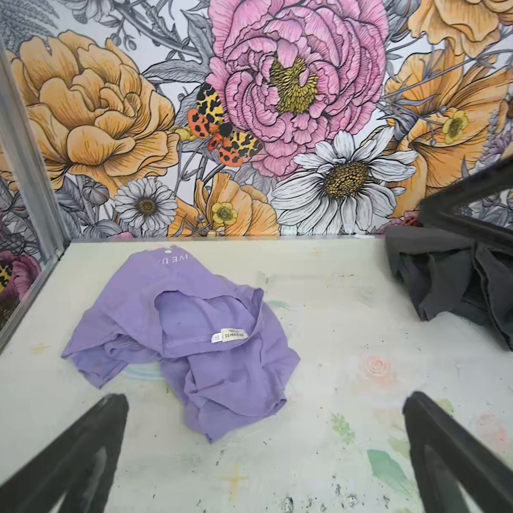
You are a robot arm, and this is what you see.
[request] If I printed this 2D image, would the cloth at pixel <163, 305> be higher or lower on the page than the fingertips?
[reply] higher
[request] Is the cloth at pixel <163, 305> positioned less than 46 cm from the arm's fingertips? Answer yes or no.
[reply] yes
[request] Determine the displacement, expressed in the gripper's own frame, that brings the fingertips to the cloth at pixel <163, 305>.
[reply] 13.5 cm to the left, 15.1 cm down and 25.6 cm forward
